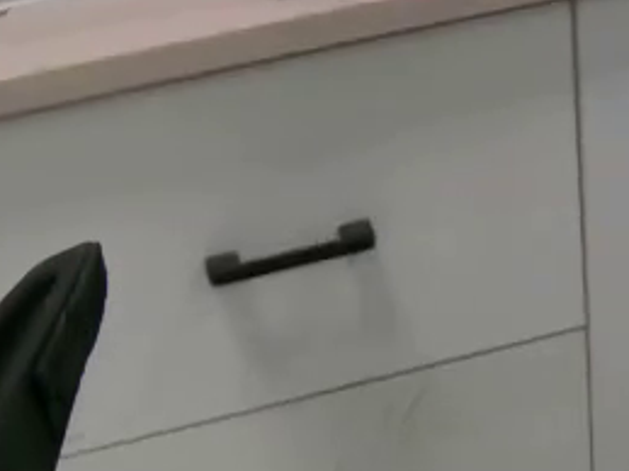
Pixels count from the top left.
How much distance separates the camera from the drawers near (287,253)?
471 millimeters.
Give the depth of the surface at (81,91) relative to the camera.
427 millimeters.
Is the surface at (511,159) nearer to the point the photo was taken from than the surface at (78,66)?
No.
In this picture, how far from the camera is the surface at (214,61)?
432 millimeters.
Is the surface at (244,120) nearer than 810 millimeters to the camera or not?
Yes.
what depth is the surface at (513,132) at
484 millimeters.
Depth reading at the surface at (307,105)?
461 millimeters.
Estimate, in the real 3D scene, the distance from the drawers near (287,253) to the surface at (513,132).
156 millimeters.
